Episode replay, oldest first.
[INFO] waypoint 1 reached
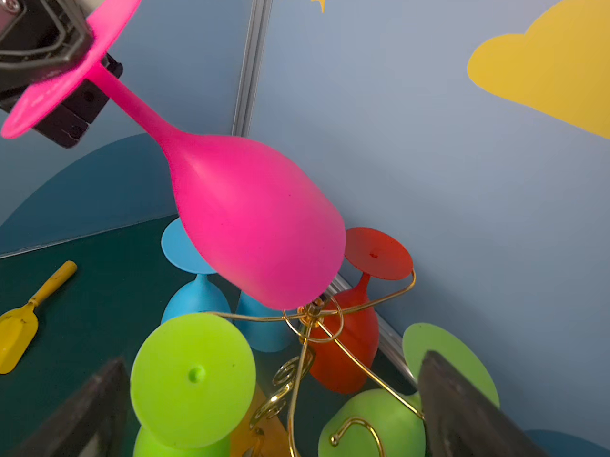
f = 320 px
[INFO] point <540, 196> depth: 18 inches.
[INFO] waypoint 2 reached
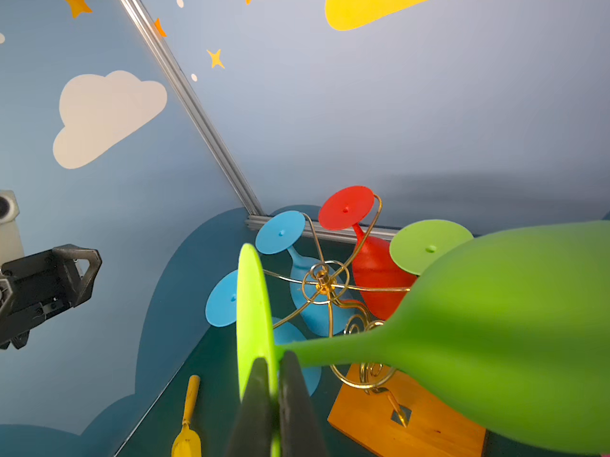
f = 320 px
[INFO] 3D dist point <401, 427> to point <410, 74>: 20 inches.
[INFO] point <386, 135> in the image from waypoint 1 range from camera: 24 inches.
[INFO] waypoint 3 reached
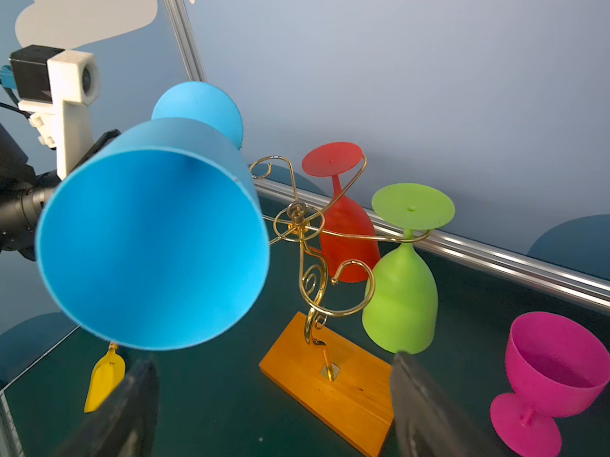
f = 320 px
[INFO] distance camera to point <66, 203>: 4 inches.
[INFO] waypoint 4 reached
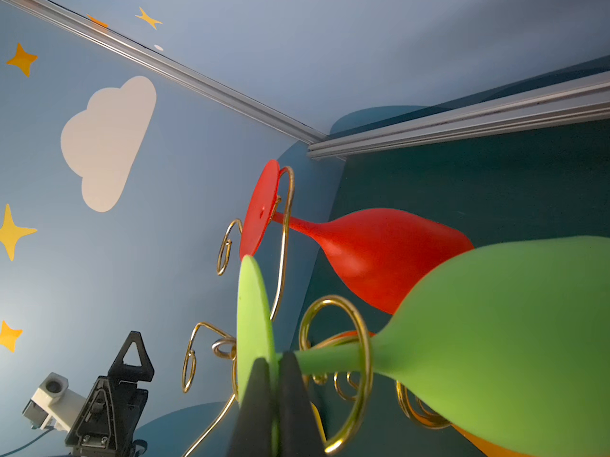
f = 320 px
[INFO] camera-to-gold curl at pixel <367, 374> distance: 4 inches.
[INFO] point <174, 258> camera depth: 31 inches.
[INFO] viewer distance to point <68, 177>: 26 inches.
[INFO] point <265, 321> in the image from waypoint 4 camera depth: 4 inches.
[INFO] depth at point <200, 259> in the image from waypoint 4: 32 inches.
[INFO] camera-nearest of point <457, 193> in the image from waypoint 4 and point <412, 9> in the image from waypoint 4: Point <412, 9> in the image from waypoint 4.
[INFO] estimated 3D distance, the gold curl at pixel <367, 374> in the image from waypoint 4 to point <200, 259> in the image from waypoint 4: 30 inches.
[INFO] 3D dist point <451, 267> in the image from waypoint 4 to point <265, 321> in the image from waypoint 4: 3 inches.
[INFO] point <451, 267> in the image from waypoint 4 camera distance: 5 inches.
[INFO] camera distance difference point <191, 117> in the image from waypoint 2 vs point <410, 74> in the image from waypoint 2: 14 inches.
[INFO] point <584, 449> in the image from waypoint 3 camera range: 19 inches.
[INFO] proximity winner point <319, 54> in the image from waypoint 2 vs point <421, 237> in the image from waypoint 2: Point <421, 237> in the image from waypoint 2.
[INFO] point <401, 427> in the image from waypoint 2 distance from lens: 22 inches.
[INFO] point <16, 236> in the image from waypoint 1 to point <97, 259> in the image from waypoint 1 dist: 7 inches.
